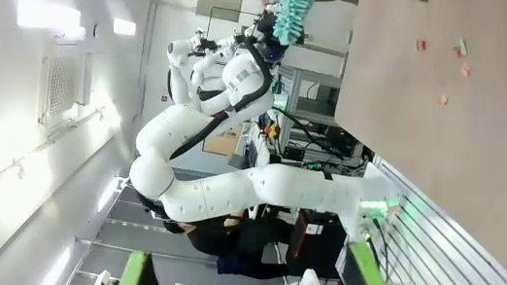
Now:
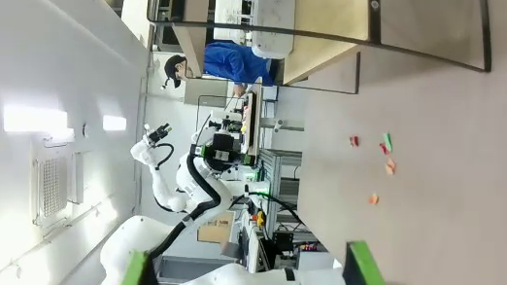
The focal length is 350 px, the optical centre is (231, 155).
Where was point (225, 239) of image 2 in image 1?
[231, 151]
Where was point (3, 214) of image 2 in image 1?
[9, 111]
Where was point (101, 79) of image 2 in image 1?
out of view
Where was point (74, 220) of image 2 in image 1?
[79, 121]
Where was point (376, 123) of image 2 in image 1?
[449, 29]
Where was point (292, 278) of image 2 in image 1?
[330, 181]
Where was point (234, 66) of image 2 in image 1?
out of view
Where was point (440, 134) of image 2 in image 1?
out of view
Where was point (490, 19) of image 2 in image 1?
out of view
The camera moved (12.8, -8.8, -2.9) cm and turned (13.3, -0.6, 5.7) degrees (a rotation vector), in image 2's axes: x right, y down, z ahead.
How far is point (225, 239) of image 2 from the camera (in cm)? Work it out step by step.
Match in image 1: (231, 151)
Lens distortion: small
Corrected for the turn = (231, 151) rotated by (-13.3, 0.6, -5.7) degrees = (238, 233)
Shift in x = 238 - 225 = 13 px
Pixels from centre = 238 - 231 = 7 px
Depth = (focal length * move right - pixels from centre * move ahead) / shift = (350 * 12.8 - 7 * (-2.9)) / 13 = (4480 - (-20.3)) / 13 = 4500.3 / 13 = 346.2 cm
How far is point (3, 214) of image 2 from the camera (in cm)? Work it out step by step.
Match in image 1: (9, 111)
Lens distortion: too large to triangulate
Depth ≈ 212.5 cm
